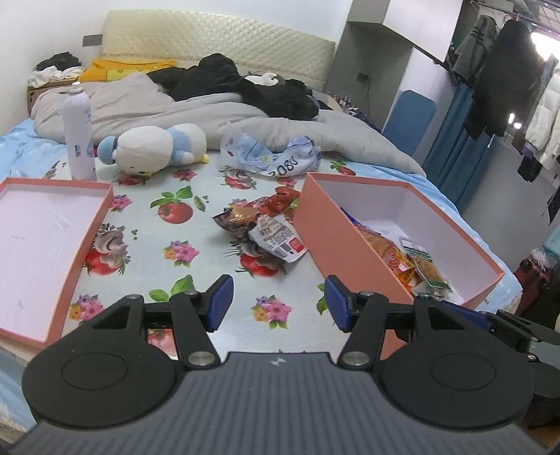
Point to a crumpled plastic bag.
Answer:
(277, 154)

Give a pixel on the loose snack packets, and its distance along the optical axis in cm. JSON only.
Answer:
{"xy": [260, 227], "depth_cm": 43.3}

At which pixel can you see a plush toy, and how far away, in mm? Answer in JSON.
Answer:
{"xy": [158, 149], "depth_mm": 489}

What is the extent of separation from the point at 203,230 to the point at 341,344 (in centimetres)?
29.7

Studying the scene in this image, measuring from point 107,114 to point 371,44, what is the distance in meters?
2.118

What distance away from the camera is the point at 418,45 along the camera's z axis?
146.3 centimetres

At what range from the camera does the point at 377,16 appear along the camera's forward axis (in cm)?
134.3

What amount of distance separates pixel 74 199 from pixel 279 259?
0.426 meters

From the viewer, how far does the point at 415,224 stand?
58.4 cm

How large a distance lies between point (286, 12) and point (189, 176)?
181.9 cm

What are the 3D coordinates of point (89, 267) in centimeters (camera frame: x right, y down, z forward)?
(-28.6, 7.2, 31.2)

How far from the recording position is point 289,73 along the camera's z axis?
182.3cm

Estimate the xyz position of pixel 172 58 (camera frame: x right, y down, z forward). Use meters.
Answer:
(-0.767, -1.150, 1.494)

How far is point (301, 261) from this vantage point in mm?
455

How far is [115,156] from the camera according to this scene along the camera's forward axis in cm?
46.0

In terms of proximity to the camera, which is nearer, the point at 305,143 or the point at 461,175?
the point at 305,143

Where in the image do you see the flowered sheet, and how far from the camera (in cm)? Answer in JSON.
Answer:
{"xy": [196, 258], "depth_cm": 39.8}

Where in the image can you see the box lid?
(46, 238)

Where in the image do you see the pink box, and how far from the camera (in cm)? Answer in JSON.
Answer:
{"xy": [336, 238], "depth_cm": 39.9}

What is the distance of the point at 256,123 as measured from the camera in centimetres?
76.2

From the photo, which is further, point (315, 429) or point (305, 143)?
point (305, 143)

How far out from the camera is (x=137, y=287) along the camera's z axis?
32.0 centimetres

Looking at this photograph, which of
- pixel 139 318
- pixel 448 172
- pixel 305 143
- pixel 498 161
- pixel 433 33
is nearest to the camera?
pixel 139 318
